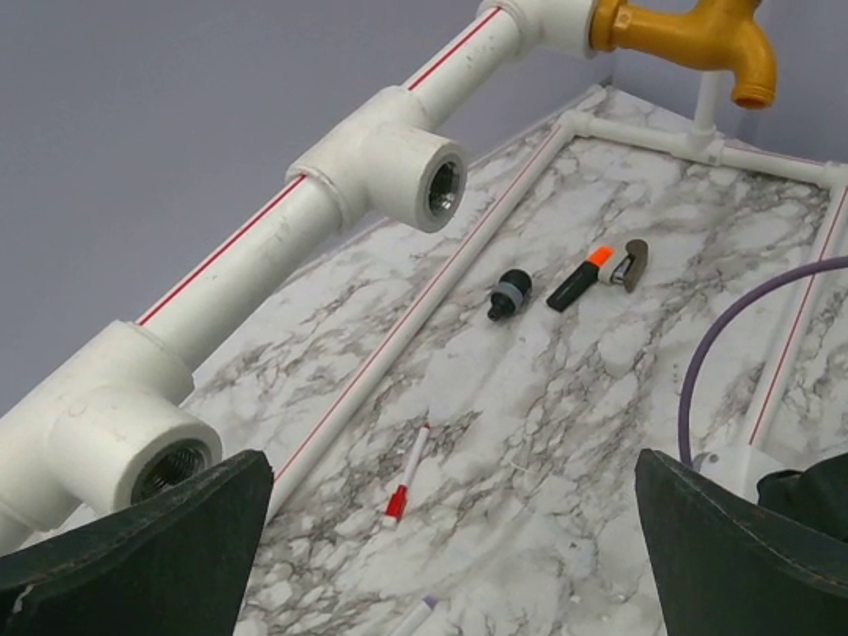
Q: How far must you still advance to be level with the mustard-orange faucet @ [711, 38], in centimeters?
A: 23.4 centimeters
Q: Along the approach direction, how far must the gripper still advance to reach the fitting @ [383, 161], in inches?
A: 5.6 inches
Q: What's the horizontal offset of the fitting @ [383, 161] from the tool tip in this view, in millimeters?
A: 31 millimeters to the left
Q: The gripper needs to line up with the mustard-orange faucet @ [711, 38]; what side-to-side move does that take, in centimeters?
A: 11.8 centimeters to the right
